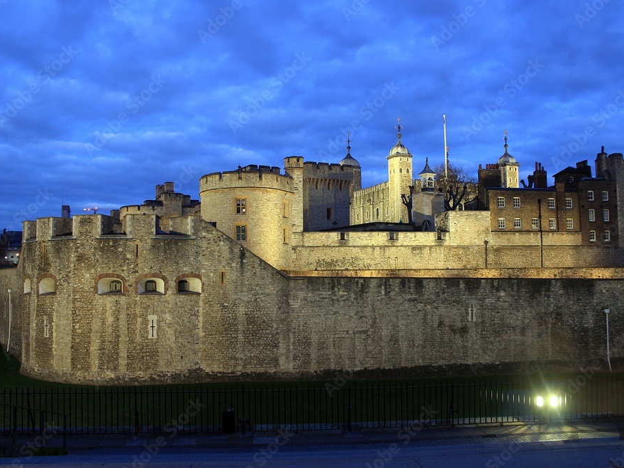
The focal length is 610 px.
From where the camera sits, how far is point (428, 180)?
225ft

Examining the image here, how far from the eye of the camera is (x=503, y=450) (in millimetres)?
14365

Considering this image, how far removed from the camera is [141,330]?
80.6ft

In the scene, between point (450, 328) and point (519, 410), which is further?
point (450, 328)

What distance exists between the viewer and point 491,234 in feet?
143

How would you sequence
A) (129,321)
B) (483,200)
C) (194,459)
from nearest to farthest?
(194,459) < (129,321) < (483,200)

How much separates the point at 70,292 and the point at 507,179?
197ft

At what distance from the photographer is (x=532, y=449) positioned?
14429 mm

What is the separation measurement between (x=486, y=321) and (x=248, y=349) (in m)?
10.3

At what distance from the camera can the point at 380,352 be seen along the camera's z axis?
25649 mm

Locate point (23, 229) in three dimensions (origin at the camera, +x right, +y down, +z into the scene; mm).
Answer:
(-13001, -189, 27477)

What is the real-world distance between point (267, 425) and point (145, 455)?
362 cm

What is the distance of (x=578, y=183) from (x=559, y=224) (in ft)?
13.6

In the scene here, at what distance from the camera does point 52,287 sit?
26092mm

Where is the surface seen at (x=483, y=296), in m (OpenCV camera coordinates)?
(7.46, 2.72, 26.62)

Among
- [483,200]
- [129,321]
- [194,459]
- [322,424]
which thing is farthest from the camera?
[483,200]

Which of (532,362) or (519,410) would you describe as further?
(532,362)

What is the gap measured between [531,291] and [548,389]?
21.0 feet

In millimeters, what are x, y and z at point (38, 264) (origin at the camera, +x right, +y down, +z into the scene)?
(-11572, 1280, 25841)

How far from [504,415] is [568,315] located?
10.3m

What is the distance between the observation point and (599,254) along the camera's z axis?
46.7 m

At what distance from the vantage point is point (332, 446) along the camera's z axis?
600 inches
